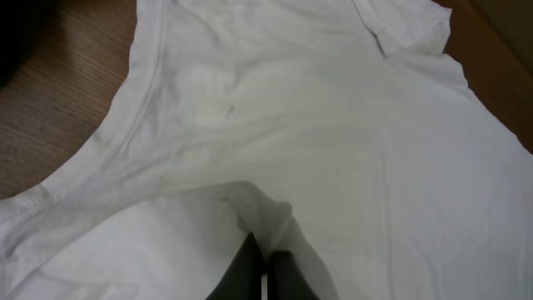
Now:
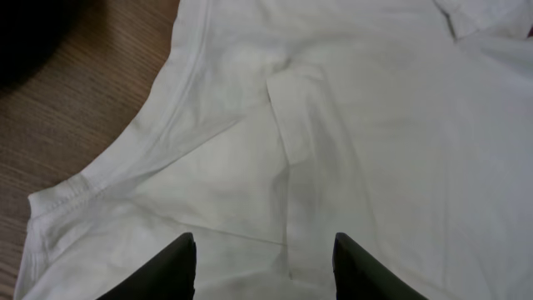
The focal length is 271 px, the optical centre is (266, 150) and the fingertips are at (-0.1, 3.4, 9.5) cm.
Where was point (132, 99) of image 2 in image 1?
[93, 116]
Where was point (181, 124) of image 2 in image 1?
[141, 135]
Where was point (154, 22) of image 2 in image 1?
[112, 46]
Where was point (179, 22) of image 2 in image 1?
[135, 45]
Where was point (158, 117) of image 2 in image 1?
[118, 130]
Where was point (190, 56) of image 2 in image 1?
[147, 75]
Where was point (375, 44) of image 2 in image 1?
[314, 62]
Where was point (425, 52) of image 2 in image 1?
[358, 68]
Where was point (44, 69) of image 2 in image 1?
[4, 91]
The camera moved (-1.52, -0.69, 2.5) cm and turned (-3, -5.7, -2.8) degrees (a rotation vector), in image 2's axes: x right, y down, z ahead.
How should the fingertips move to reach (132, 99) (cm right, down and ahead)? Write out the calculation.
Match in image 1: (93, 116)
Lens distortion: small
With the camera's turn undone = (93, 116) rotated by (3, 5.7, 2.8) degrees = (130, 96)
Parallax in y = 96 - 99 = -3 px, too small to triangulate
Depth by eye ~ 17.7 cm
Right of the camera = (x - centre x) * depth / focal length = (132 - 266) * 17.7 / 271 = -8.8 cm
Down from the camera = (y - centre y) * depth / focal length = (99 - 150) * 17.7 / 271 = -3.3 cm
From the fingertips = (right, down, depth) - fingertips = (-8.8, -3.3, 17.7) - (-0.1, 3.4, 9.5) = (-8.7, -6.7, 8.2) cm
Between the fingers? no
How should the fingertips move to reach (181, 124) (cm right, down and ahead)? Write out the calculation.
Match in image 1: (141, 135)
Lens distortion: small
With the camera's turn undone = (141, 135) rotated by (3, 5.7, 2.8) degrees = (173, 116)
Parallax in x = 173 - 181 = -8 px, too small to triangulate
Depth by eye ~ 18.6 cm
Right of the camera = (x - centre x) * depth / focal length = (181 - 266) * 18.6 / 271 = -5.8 cm
Down from the camera = (y - centre y) * depth / focal length = (124 - 150) * 18.6 / 271 = -1.8 cm
From the fingertips = (right, down, depth) - fingertips = (-5.8, -1.8, 18.6) - (-0.1, 3.4, 9.5) = (-5.7, -5.2, 9.1) cm
Between the fingers? no
